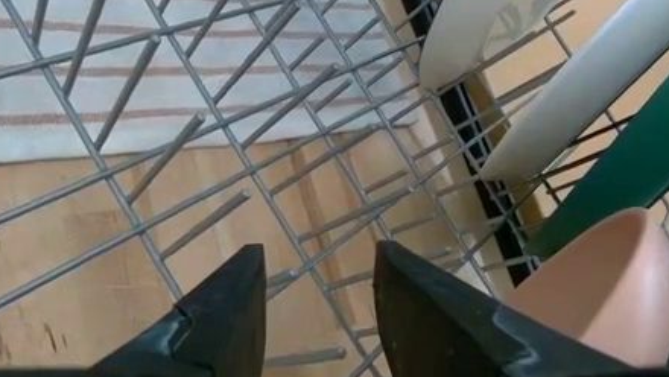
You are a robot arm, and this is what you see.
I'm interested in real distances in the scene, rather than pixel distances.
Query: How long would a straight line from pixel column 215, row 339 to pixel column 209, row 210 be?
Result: 256 millimeters
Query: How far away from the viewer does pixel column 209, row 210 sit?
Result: 310 millimeters
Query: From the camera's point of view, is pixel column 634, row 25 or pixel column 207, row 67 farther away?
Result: pixel column 207, row 67
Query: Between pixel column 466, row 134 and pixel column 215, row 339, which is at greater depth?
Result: pixel column 466, row 134
